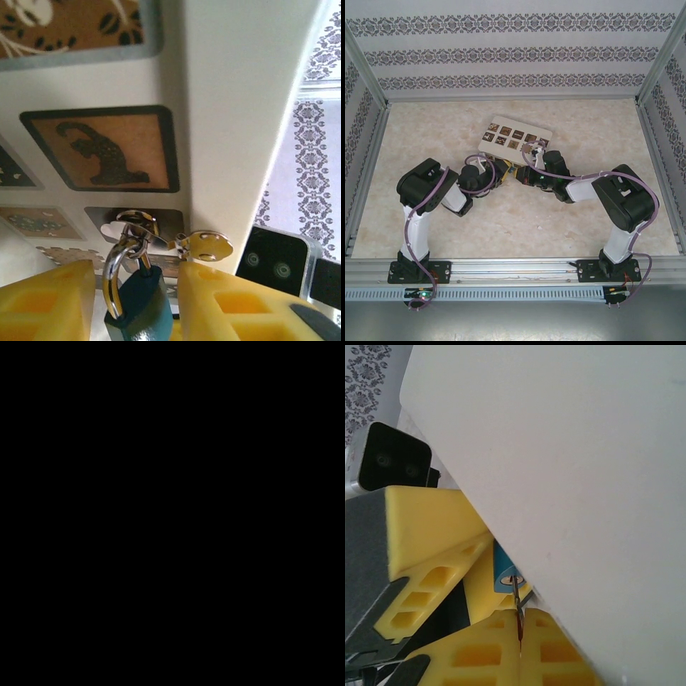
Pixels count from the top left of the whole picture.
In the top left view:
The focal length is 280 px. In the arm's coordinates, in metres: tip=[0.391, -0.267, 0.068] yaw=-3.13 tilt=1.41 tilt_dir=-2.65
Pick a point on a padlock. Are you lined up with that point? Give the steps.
Padlock: at (139, 306)
Where the gripper would land if it went straight down: (136, 274)
Error right in the picture ≈ -0.007 m
Error up in the picture ≈ -0.008 m
Picture right, in the arm's axes = (cos(yaw), sin(yaw)) = (cos(-3.13), sin(-3.13)) = (-1.000, -0.012)
Picture up, in the arm's axes = (-sin(yaw), cos(yaw)) = (0.012, -1.000)
Move = error right × picture right + error up × picture up = -0.007 × (-1.000, -0.012) + (-0.008) × (0.012, -1.000) = (0.007, 0.008) m
Goal = tip + move = (0.391, -0.267) + (0.007, 0.008) = (0.398, -0.259) m
Distance to move = √(0.007² + 0.008²) = 0.011 m
Lined up (within 0.02 m)? 0.011 < 0.02, so yes
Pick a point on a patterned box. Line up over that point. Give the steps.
Patterned box: at (231, 106)
Where the gripper would land if it went straight down: (136, 274)
Error right in the picture ≈ -0.047 m, after correcting for the viewing angle (in raw pixels, the point is right of the landing spot)
Error up in the picture ≈ 0.044 m
Picture right, in the arm's axes = (cos(yaw), sin(yaw)) = (cos(-3.13), sin(-3.13)) = (-1.000, -0.012)
Picture up, in the arm's axes = (-sin(yaw), cos(yaw)) = (0.012, -1.000)
Move = error right × picture right + error up × picture up = -0.047 × (-1.000, -0.012) + 0.044 × (0.012, -1.000) = (0.048, -0.043) m
Goal = tip + move = (0.391, -0.267) + (0.048, -0.043) = (0.439, -0.310) m
Distance to move = √(0.048² + (-0.043)²) = 0.064 m
Already lined up (within 0.02 m)? 0.064 ≥ 0.02, so no
